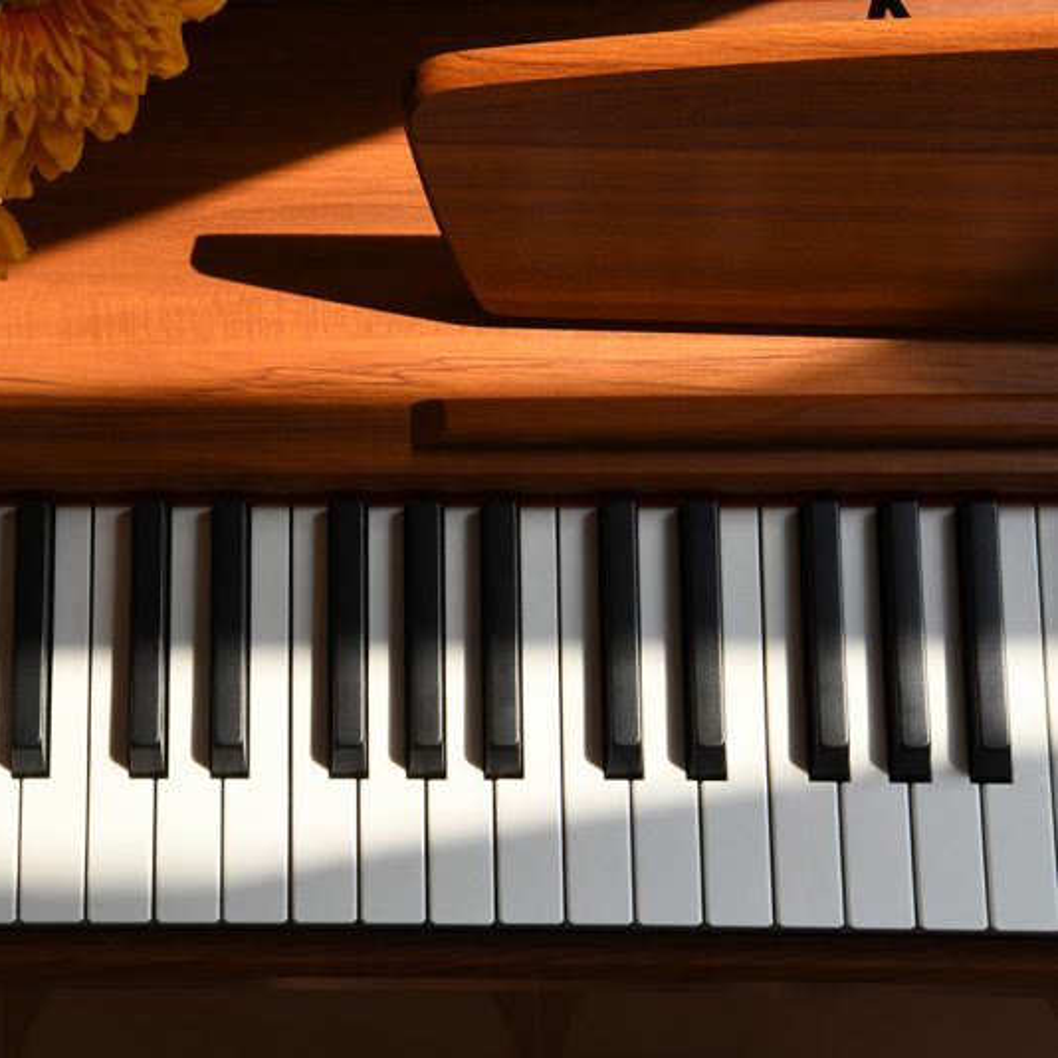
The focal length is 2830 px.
What is the length of the white key at (787, 777) at its widest or tallest, whichever is longer, in centimetres? A rough figure will do. Number only.
Answer: 15
What's the span of the piano key at (662, 734) along its longest direction, in centimetres? A rough figure will do. Number only.
Answer: 14
From the piano key at (662, 734), how far is the white key at (787, 777), in centimetres? A rough figure will do. Number only.
Answer: 5
